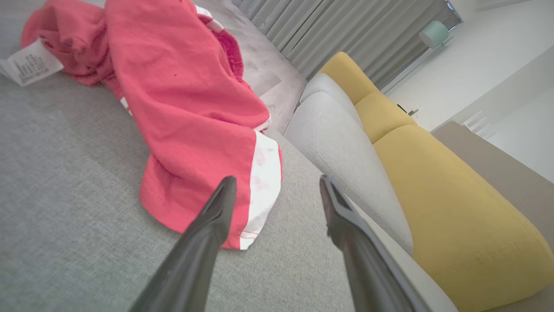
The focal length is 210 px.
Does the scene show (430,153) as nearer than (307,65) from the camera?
Yes

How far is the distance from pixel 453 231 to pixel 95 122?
1.017 meters

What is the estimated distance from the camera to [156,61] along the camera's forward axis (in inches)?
6.86

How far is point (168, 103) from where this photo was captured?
18.4cm

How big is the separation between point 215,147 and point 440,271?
898mm

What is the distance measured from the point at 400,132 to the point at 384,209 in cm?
98.5

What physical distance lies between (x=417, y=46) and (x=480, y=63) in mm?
1416

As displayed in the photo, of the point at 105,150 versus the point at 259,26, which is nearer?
the point at 105,150

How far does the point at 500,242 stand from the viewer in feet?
2.072

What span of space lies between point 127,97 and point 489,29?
3.364 meters

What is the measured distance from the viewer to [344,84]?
103.62 inches

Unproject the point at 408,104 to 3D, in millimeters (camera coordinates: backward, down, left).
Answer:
(-2343, -689, -1475)

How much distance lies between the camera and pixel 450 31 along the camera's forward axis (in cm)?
282.7

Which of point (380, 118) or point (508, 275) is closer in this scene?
point (508, 275)

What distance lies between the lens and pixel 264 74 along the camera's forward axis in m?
1.954

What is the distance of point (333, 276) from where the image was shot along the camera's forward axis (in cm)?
25.0

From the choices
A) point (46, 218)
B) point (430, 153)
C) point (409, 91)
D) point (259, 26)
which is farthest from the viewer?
point (259, 26)

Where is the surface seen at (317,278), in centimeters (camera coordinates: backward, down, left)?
(-23.0, 12.4, -4.4)

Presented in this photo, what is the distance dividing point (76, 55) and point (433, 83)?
289.8 cm

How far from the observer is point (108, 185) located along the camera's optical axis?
0.149 meters

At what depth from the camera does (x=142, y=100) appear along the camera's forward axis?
6.00 inches

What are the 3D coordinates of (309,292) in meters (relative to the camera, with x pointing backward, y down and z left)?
(-0.212, 0.128, -0.032)

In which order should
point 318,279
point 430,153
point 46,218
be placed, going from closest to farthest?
point 46,218, point 318,279, point 430,153
